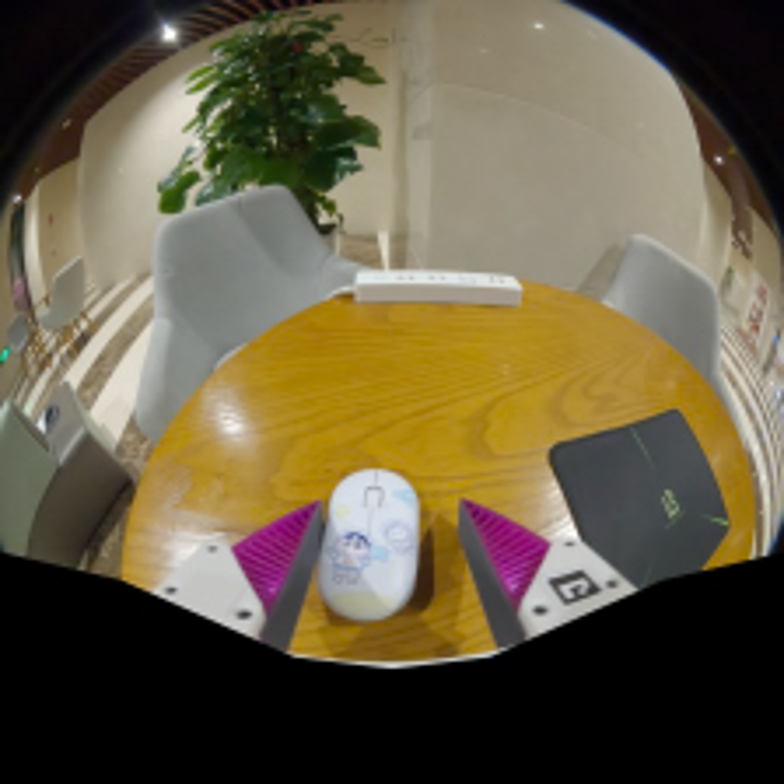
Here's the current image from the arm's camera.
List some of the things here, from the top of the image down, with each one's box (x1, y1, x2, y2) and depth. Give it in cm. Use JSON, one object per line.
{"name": "gray chair", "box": [136, 186, 364, 441], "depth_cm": 76.4}
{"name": "white power strip", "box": [354, 270, 522, 304], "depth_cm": 39.0}

